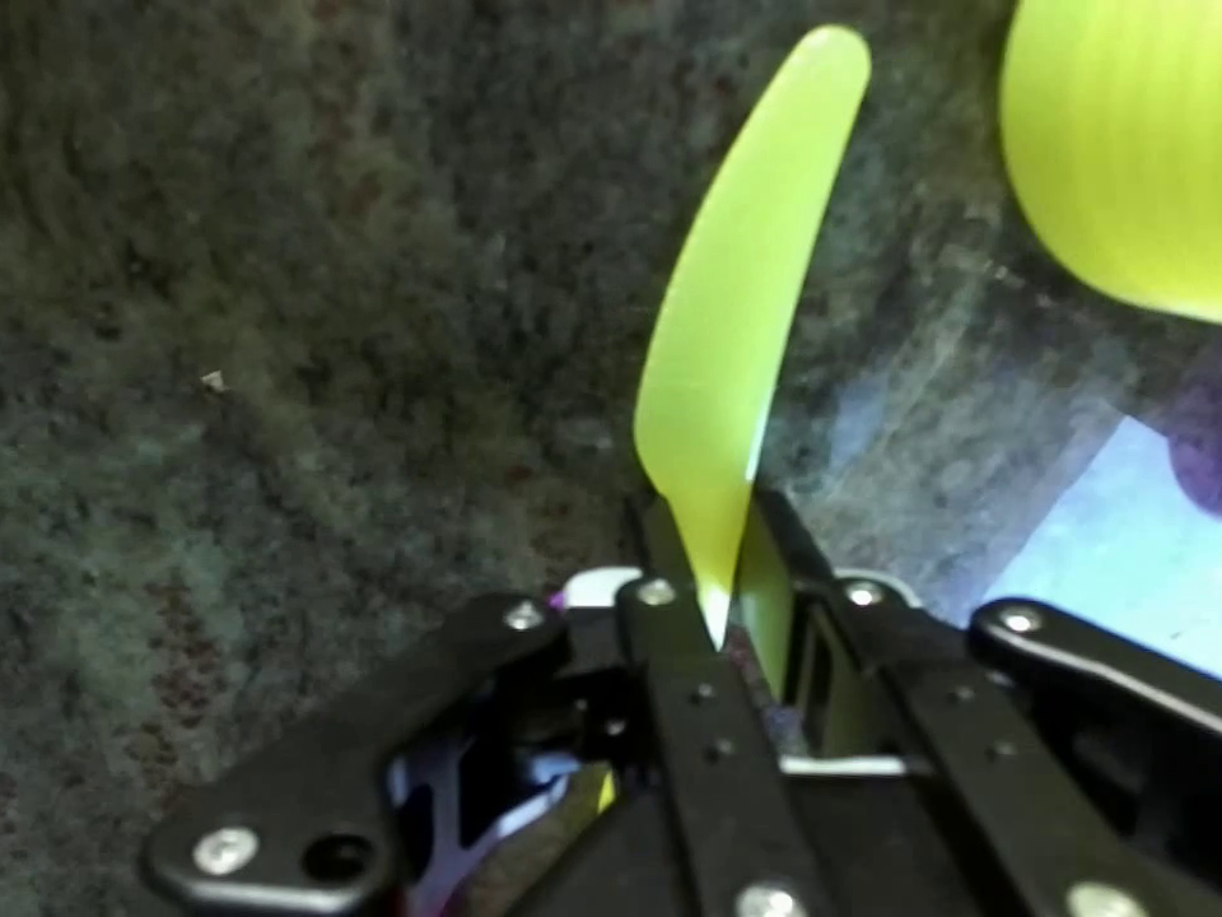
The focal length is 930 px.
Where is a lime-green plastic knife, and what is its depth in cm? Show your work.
Position in the image: (758, 255)
Edges: (661, 305), (787, 338)
Size in the image = √((787 − 661)² + (338 − 305)²) = 130 px
Physical size ≈ 2.2 cm
Depth = focal length × physical size ÷ size in the image = 930 × 2.2 ÷ 130 = 15.7 cm
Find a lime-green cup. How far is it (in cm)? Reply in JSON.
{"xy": [1186, 153], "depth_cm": 11.8}
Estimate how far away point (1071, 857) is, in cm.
7.4
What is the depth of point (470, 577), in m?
0.17
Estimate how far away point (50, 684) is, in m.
0.18
